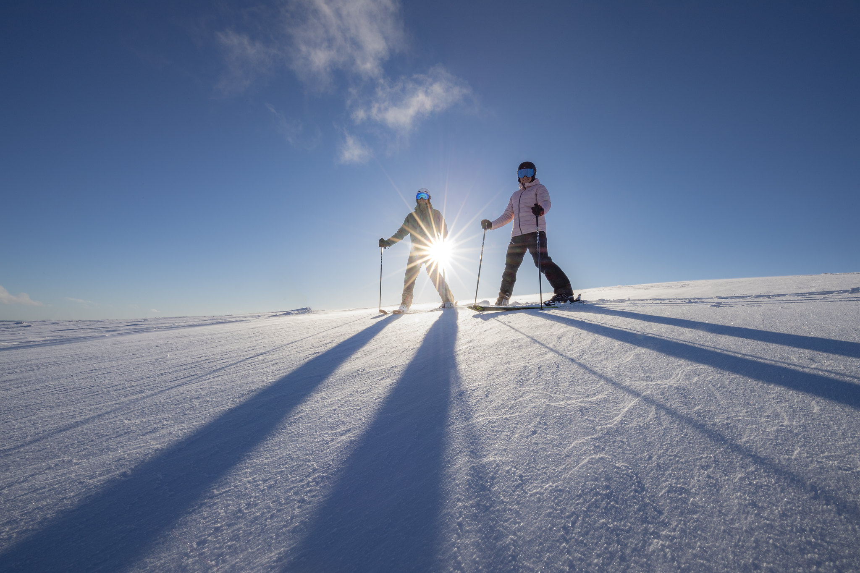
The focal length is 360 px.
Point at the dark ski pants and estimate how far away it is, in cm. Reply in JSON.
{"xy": [544, 265], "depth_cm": 429.6}
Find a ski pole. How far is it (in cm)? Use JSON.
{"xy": [539, 264], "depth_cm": 431.6}
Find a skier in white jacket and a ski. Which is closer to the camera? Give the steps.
Skier in white jacket: pixel (527, 237), depth ~ 445.6 cm
Ski: pixel (493, 307), depth ~ 395.2 cm
Compare the depths: 395.2 < 445.6
Answer: ski
